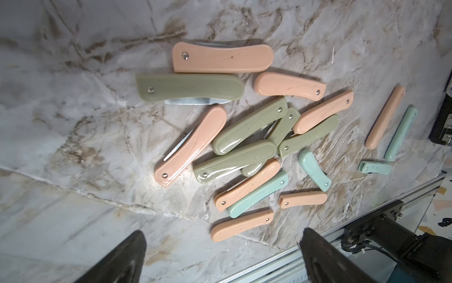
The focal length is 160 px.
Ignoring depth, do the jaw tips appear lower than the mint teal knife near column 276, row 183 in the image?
Yes.
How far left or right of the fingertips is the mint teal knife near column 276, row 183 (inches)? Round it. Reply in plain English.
To line the gripper up with the mint teal knife near column 276, row 183, it needs to move 3 in to the right.
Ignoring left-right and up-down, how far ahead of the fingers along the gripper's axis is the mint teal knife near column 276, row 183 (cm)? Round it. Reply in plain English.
In the pointing direction, the distance still to close between the jaws and the mint teal knife near column 276, row 183 is 11 cm.
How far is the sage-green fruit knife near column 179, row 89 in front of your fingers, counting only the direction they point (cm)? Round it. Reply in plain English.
Measured along the approach axis, the fingertips are short of the sage-green fruit knife near column 179, row 89 by 8 cm.
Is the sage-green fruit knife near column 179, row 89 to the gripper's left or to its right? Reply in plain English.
To grasp the sage-green fruit knife near column 179, row 89, the jaws have to slide left.
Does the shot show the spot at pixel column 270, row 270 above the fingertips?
No.
